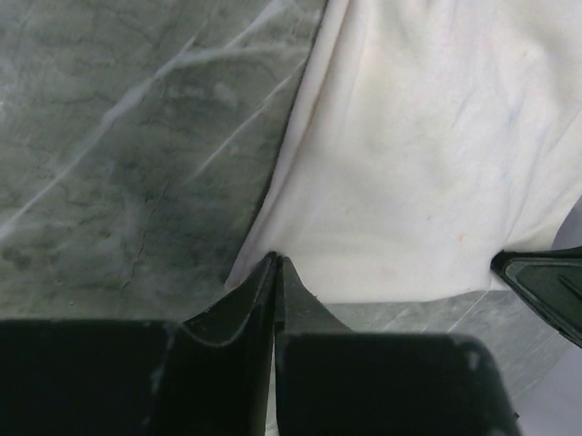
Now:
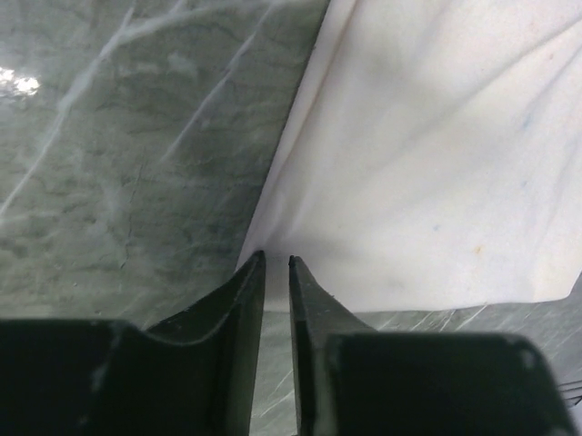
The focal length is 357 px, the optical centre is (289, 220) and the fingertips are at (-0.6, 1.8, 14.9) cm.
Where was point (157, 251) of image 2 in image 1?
[163, 272]
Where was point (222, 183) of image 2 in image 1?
[237, 208]
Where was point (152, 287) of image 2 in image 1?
[149, 310]
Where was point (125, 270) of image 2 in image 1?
[127, 290]
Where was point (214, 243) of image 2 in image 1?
[217, 268]
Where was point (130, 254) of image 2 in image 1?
[135, 274]
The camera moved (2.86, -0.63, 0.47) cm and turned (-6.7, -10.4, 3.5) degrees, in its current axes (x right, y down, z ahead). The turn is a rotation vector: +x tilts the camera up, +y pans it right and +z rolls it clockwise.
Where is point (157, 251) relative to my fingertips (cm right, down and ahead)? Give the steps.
Same point in image 1: (163, 272)
Lens distortion: small
Corrected for the turn = (163, 272) rotated by (6.7, 10.4, -3.5) degrees = (235, 234)
Shift in x = 235 - 157 = 78 px
Pixels from centre = 235 - 289 = -54 px
Depth = (focal length × move right - pixels from centre × move ahead) / shift = (357 × 2.86 - (-54) × 0.47) / 78 = (1021.02 - (-25.38)) / 78 = 1046.4 / 78 = 13.4 cm
Right of the camera = (x - centre x) × depth / focal length = (157 - 289) × 13.4 / 357 = -5.0 cm
Down from the camera = (y - centre y) × depth / focal length = (251 - 220) × 13.4 / 357 = 1.2 cm
From the fingertips = (right, down, depth) - fingertips = (-5.0, 1.2, 13.4) - (-0.6, 1.8, 14.9) = (-4.4, -0.6, -1.5) cm
Between the fingers? maybe
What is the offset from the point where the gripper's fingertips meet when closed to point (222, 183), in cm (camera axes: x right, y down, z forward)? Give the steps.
Same point in image 1: (237, 208)
Lens distortion: small
Corrected for the turn = (237, 208) rotated by (6.7, 10.4, -3.5) degrees = (300, 167)
Shift in x = 300 - 222 = 78 px
Pixels from centre = 300 - 289 = 11 px
Depth = (focal length × move right - pixels from centre × move ahead) / shift = (357 × 2.86 - 11 × 0.47) / 78 = (1021.02 - 5.17) / 78 = 1015.85 / 78 = 13.0 cm
Right of the camera = (x - centre x) × depth / focal length = (222 - 289) × 13.0 / 357 = -2.4 cm
Down from the camera = (y - centre y) × depth / focal length = (183 - 220) × 13.0 / 357 = -1.3 cm
From the fingertips = (right, down, depth) - fingertips = (-2.4, -1.3, 13.0) - (-0.6, 1.8, 14.9) = (-1.8, -3.1, -1.9) cm
Between the fingers? no
